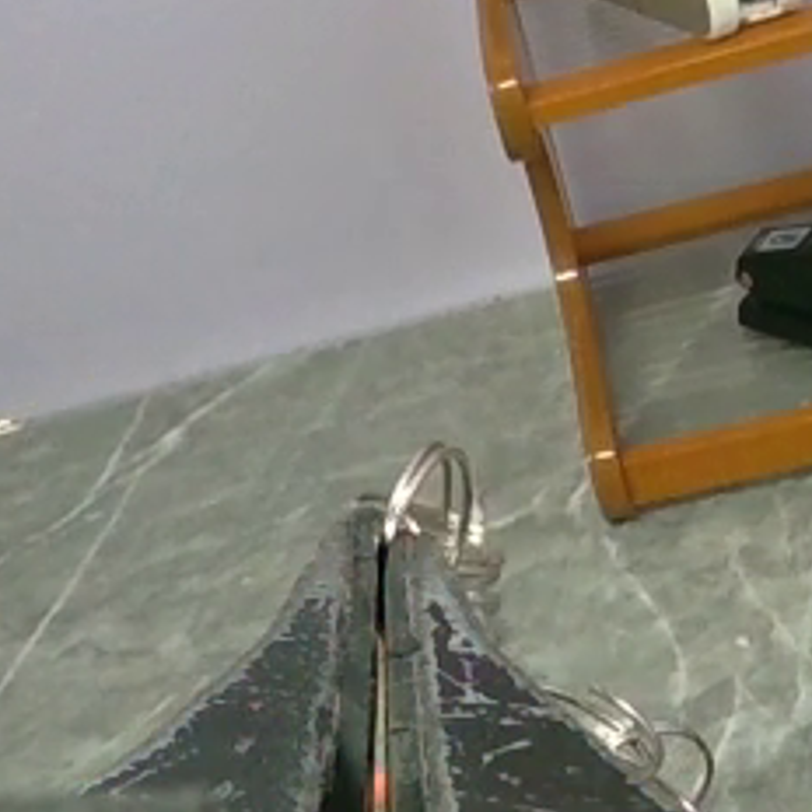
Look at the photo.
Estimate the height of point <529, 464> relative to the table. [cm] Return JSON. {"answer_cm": 0.0}
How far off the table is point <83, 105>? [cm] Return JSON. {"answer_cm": 14.7}
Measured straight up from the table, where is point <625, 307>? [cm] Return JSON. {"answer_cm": 0.0}
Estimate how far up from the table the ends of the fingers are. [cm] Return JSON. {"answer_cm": 26.2}
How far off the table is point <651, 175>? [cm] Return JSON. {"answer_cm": 2.7}
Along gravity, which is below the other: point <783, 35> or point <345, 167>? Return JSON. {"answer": "point <345, 167>"}
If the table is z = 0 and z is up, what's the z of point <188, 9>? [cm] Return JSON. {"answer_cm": 17.5}
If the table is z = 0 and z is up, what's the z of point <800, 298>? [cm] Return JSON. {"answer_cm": 2.6}
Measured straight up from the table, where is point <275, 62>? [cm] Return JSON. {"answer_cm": 14.0}
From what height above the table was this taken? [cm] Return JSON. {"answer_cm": 36.2}
